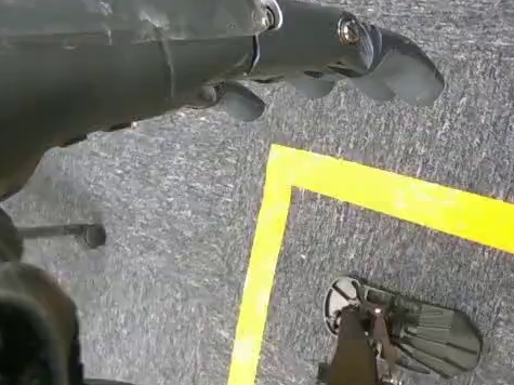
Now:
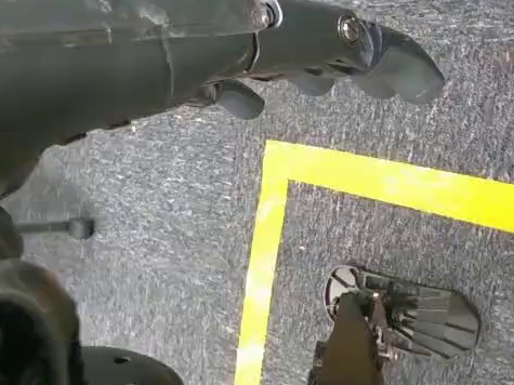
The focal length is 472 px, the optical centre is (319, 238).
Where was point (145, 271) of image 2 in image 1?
[140, 269]
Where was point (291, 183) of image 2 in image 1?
[295, 189]
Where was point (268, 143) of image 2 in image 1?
[273, 147]
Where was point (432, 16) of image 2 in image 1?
[449, 30]
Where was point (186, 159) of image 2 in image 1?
[188, 158]
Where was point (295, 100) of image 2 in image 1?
[303, 105]
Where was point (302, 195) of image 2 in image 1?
[305, 202]
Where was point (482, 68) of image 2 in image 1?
[497, 87]
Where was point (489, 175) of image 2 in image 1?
[499, 196]
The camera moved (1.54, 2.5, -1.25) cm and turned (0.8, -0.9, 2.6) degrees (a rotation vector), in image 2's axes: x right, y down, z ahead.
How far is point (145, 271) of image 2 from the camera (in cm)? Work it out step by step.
In image 1: (140, 269)
Lens distortion: small
With the camera's turn undone = (140, 269) rotated by (-0.8, 0.9, -2.6) degrees = (150, 283)
Parallax in y = 283 − 271 = 12 px
Pixels from centre = 283 − 238 = 45 px
Depth = (focal length × move down − pixels from centre × move ahead) ÷ parallax = (472 × 2.5 − 45 × (-1.25)) ÷ 12 = (1180 − (-56.25)) ÷ 12 = 1236.25 ÷ 12 = 103.0 cm
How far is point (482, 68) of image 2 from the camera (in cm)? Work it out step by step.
In image 1: (497, 87)
Lens distortion: small
With the camera's turn undone = (497, 87) rotated by (-0.8, 0.9, -2.6) degrees = (498, 85)
Parallax in y = 85 − 68 = 17 px
Pixels from centre = 85 − 238 = -153 px
Depth = (focal length × move down − pixels from centre × move ahead) ÷ parallax = (472 × 2.5 − (-153) × (-1.25)) ÷ 17 = (1180 − 191.25) ÷ 17 = 988.75 ÷ 17 = 58.2 cm
